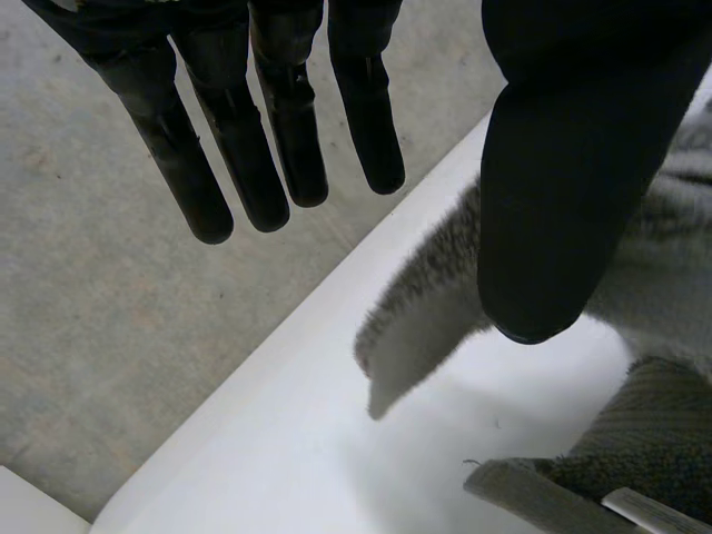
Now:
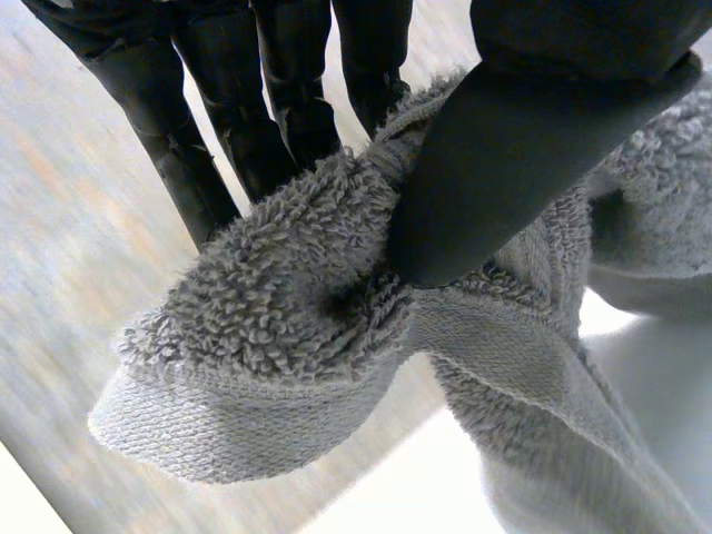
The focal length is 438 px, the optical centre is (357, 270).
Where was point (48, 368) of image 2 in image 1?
out of view
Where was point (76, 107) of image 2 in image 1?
out of view
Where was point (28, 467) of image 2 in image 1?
out of view
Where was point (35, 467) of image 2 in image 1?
out of view
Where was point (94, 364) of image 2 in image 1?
out of view
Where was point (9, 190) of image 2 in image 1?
out of view
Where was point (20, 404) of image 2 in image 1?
out of view
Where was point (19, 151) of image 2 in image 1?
out of view
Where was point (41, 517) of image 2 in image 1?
out of view
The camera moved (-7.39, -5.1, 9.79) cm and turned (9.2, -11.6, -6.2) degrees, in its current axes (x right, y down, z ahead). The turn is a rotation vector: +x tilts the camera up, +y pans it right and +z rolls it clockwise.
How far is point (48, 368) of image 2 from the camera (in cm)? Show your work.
Same point in image 1: out of view, so can't triangulate
Estimated depth ≈ 55.2 cm
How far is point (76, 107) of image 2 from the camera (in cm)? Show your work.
Same point in image 1: out of view, so can't triangulate
Estimated depth ≈ 57.6 cm
